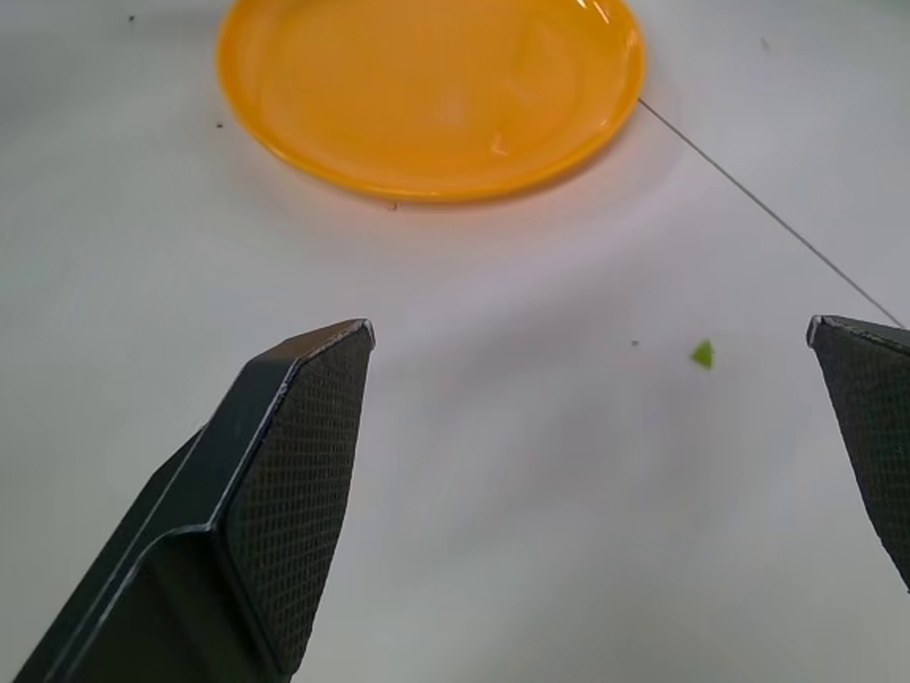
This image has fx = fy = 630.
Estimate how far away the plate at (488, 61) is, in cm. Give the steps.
Real size ≈ 21.3 cm
Endpoints: (217, 61), (644, 61)
Apparent size = 644 − 217 = 427 px
Distance = focal length × real size ÷ apparent size = 630 × 21.3 ÷ 427 = 31.4 cm
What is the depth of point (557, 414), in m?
0.228
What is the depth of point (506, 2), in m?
0.361
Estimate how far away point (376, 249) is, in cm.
26.6
